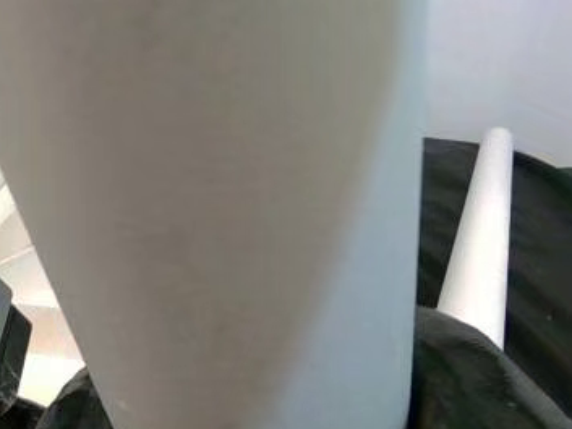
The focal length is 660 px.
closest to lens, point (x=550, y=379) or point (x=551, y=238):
point (x=550, y=379)
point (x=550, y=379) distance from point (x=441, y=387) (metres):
0.438
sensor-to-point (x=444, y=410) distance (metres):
0.067
